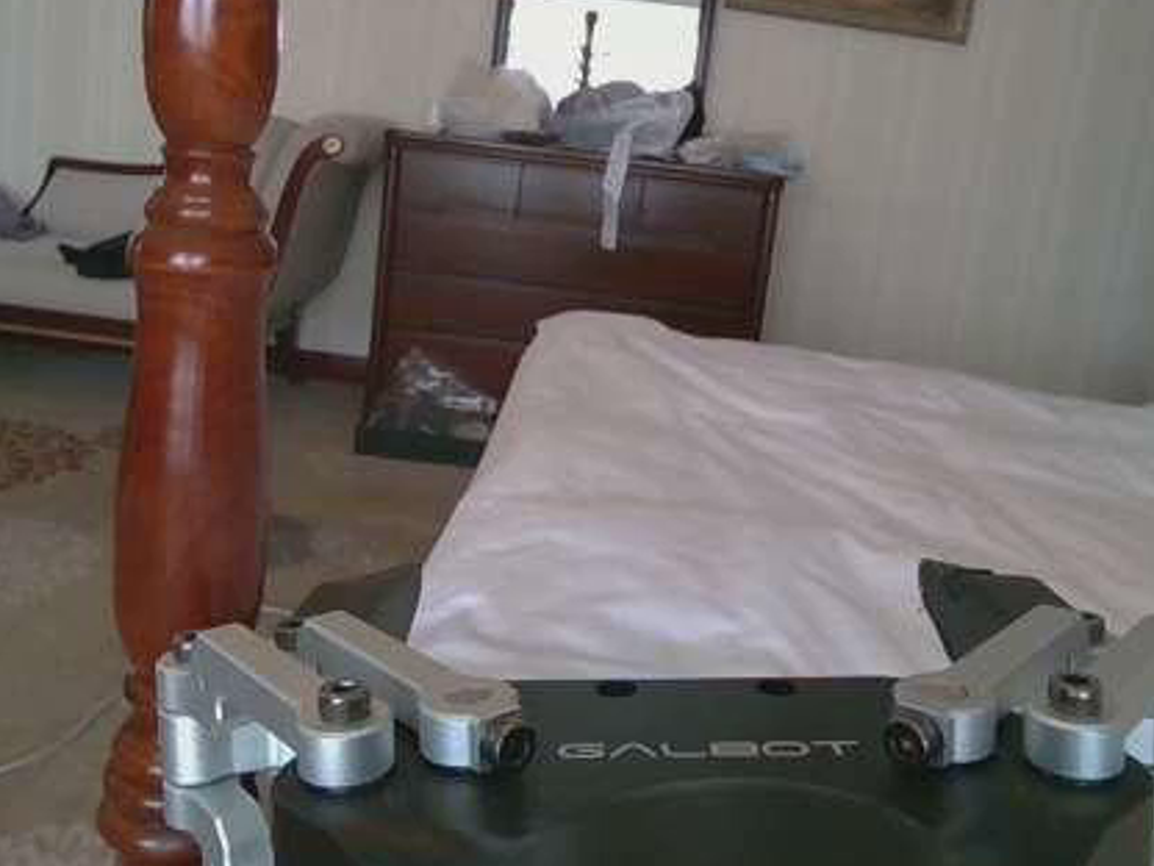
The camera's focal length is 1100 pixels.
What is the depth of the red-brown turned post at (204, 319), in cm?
65.5
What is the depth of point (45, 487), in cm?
244.6
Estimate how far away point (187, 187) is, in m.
0.662
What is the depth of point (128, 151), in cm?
364.7
